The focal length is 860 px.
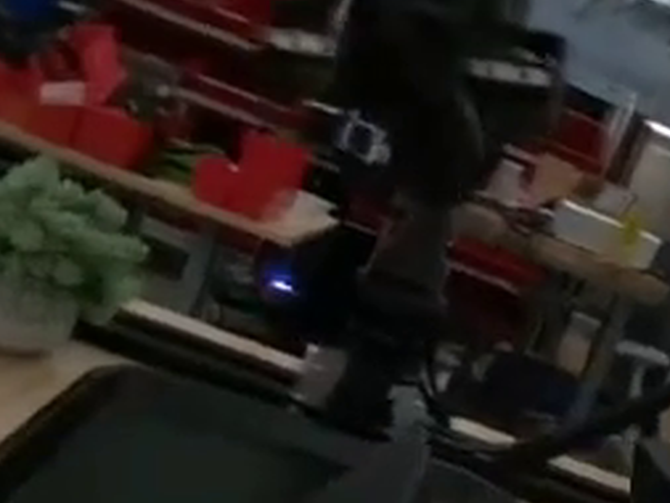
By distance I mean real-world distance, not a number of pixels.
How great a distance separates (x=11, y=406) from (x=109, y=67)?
209.6 centimetres

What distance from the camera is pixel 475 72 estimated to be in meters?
0.488

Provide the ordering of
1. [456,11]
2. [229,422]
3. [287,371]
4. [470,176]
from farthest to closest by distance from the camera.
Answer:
[287,371], [229,422], [470,176], [456,11]

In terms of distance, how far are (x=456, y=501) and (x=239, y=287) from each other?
10.438 feet

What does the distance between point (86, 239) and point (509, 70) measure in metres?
0.349

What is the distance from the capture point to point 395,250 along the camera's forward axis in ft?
2.488

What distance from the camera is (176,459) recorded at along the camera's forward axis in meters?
0.594

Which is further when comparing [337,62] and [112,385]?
[112,385]

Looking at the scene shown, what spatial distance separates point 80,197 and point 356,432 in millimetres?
291

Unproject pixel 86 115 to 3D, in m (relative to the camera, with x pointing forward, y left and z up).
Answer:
(2.385, 0.630, 0.345)

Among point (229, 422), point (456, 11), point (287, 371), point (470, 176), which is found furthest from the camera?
point (287, 371)

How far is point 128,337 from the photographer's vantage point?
2.517ft

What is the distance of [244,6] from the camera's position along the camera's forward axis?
4366 mm

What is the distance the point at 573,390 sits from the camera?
234.3cm

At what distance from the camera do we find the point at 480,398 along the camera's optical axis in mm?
2451

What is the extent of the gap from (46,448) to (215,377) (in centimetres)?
23.2

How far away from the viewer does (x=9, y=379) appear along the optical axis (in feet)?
2.103

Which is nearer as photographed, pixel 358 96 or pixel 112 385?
pixel 358 96

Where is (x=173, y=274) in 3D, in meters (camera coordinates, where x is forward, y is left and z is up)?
(2.906, 0.512, -0.080)

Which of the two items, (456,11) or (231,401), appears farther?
(231,401)

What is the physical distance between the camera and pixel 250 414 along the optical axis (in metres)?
0.696

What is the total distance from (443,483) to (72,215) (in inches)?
13.98

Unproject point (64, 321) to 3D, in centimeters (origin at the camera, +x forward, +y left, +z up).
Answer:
(69.8, 20.5, -5.6)
